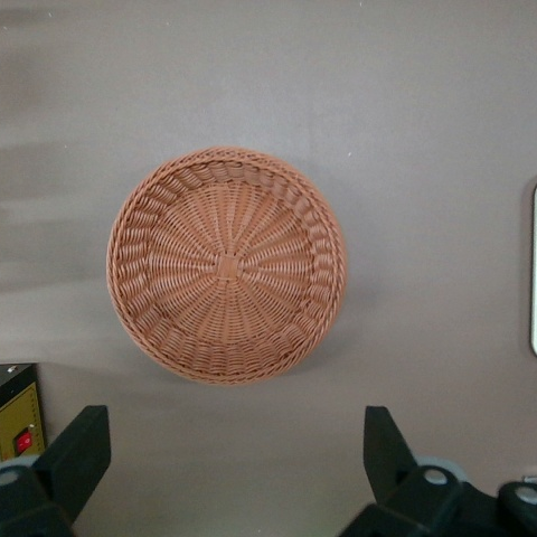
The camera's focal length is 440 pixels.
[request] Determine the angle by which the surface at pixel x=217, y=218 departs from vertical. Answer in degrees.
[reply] 88 deg
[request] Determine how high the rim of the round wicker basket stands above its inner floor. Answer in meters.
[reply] 0.044 m
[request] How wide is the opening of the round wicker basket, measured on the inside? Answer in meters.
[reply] 0.273 m
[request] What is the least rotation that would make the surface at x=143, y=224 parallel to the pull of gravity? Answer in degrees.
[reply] 39 deg
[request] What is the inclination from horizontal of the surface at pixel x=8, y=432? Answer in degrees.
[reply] 88 deg
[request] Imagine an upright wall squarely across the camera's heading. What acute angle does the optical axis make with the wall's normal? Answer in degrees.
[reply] 82 deg
